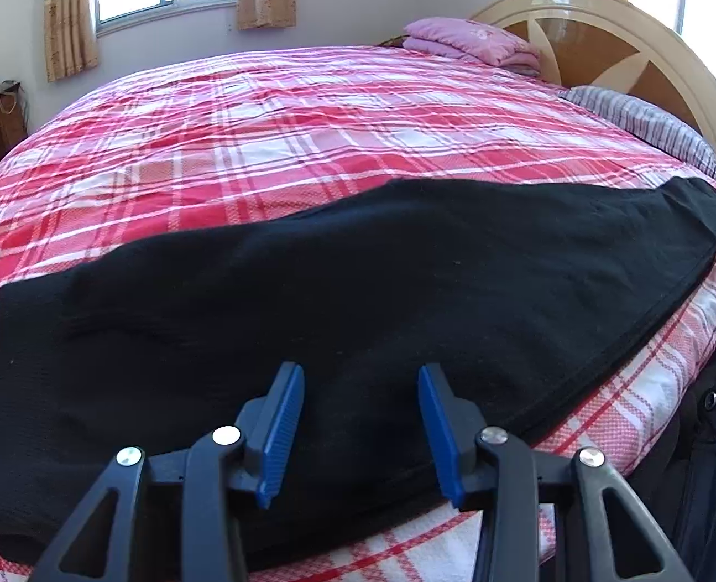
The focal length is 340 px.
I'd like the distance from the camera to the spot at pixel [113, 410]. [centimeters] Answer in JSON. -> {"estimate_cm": 9.5}
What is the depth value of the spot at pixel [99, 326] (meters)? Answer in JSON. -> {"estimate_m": 0.108}
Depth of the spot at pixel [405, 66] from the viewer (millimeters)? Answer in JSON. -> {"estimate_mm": 794}
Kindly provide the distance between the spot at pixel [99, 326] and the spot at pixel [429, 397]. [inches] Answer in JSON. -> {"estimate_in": 5.1}
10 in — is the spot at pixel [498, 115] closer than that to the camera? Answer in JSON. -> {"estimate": false}
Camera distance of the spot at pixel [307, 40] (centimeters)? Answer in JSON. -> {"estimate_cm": 178.4}
